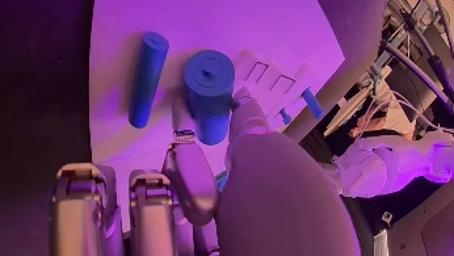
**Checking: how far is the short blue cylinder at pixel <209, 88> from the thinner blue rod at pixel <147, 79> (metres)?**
around 0.036 metres

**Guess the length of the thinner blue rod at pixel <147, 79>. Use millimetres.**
around 50 millimetres

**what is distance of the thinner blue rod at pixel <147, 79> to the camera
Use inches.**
around 3.4 inches

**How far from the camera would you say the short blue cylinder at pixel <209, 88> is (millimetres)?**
around 104 millimetres

